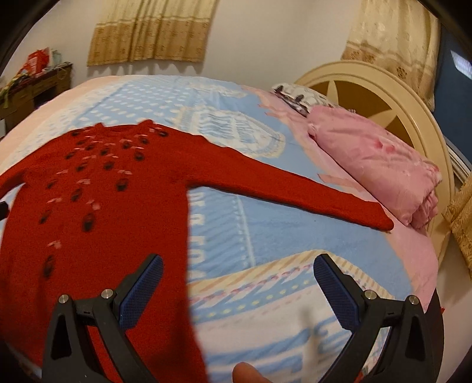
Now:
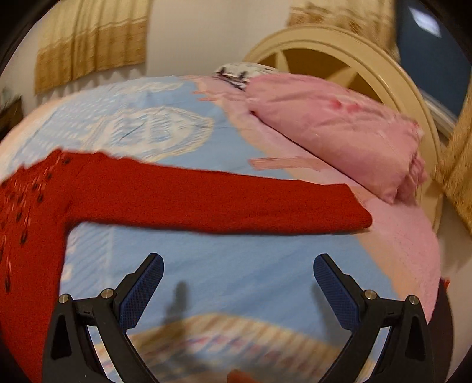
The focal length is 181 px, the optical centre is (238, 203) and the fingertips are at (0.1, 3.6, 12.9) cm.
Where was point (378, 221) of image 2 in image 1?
[396, 230]
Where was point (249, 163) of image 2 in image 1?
[318, 176]
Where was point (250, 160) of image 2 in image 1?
[318, 174]
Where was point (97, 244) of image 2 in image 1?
[229, 203]
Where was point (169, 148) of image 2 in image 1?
[258, 150]
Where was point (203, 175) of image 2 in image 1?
[293, 177]
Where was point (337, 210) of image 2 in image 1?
[373, 215]
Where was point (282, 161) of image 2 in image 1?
[337, 179]
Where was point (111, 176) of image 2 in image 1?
[220, 159]
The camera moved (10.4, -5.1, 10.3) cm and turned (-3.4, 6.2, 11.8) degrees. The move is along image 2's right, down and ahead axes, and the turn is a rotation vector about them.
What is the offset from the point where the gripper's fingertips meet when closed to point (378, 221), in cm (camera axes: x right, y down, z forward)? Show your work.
In image 1: (396, 230)
Lens distortion: too large to triangulate
Depth: about 21.1 cm
Right of the camera: about 21.1 cm
Down from the camera: about 2.8 cm
From the fingertips = (right, down, depth) - fingertips = (21.1, 2.8, 21.1) - (0.1, 3.6, 12.9) = (21.0, -0.8, 8.2) cm
Between the fingers? no
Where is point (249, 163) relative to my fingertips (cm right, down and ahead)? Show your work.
In image 1: (318, 176)
Lens distortion: too large to triangulate
Depth: about 30.1 cm
Right of the camera: about 2.0 cm
Down from the camera: about -6.7 cm
From the fingertips = (right, down, depth) - fingertips = (2.0, -6.7, 30.1) - (0.1, 3.6, 12.9) = (1.9, -10.3, 17.2) cm
Between the fingers? no
